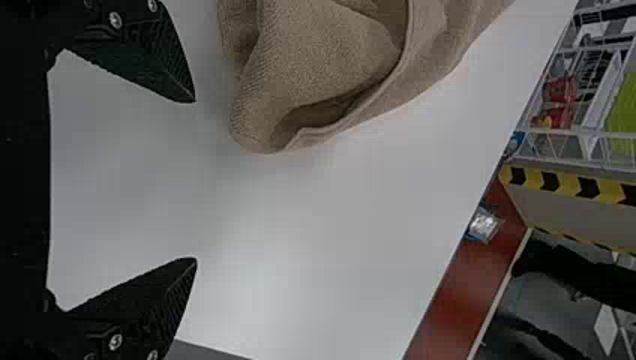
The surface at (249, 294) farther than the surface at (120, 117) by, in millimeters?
82mm
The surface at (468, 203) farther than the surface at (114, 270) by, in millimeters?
261mm
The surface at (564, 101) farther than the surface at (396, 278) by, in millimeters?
1055mm
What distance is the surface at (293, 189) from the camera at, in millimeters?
298mm
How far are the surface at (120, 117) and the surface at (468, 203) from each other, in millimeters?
450mm
